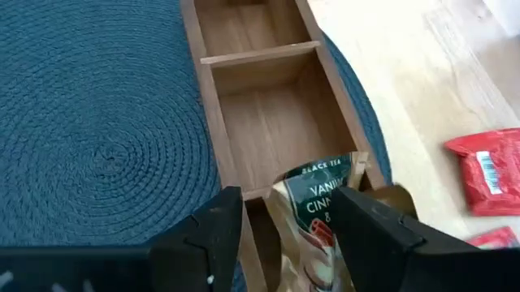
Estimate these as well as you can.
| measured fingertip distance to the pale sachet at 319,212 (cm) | 1.5 |
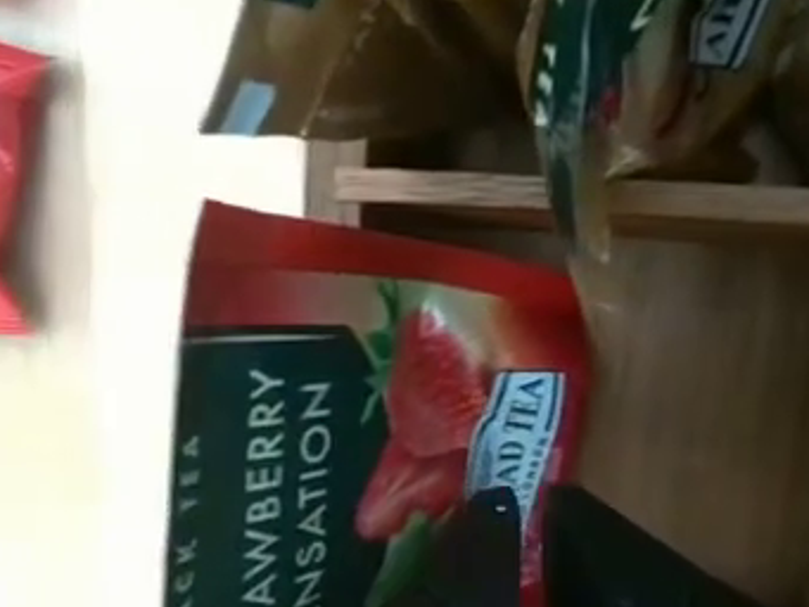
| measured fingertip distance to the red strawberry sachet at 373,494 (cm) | 2.9 |
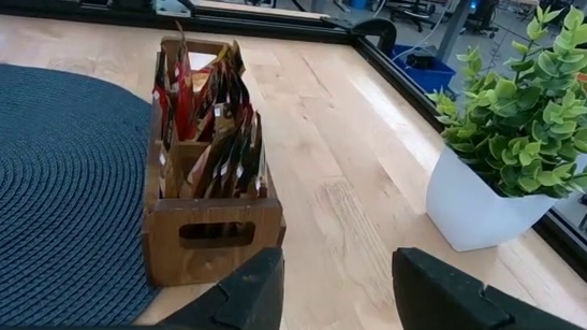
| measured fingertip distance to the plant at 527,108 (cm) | 16.7 |
